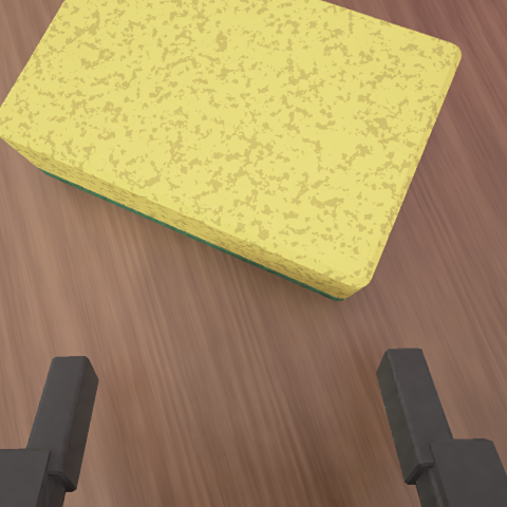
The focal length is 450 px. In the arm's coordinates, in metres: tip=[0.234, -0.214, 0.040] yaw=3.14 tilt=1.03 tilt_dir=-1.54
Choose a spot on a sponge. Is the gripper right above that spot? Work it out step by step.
Sponge: pixel (238, 124)
Spot straight below the gripper: (240, 363)
Offset right in the image ≈ 0.003 m
Offset up in the image ≈ 0.063 m
Image right, in the arm's axes = (cos(yaw), sin(yaw)) = (cos(3.14), sin(3.14)) = (-1.000, 0.002)
Image up, in the arm's axes = (-sin(yaw), cos(yaw)) = (-0.002, -1.000)
Move = offset right × image right + offset up × image up = 0.003 × (-1.000, 0.002) + 0.063 × (-0.002, -1.000) = (-0.003, -0.063) m
New position = tip + move = (0.234, -0.214) + (-0.003, -0.063) = (0.231, -0.277) m
Length of the move = √((-0.003)² + (-0.063)²) = 0.063 m
Lined up (within 0.02 m)? 0.063 ≥ 0.02, so no
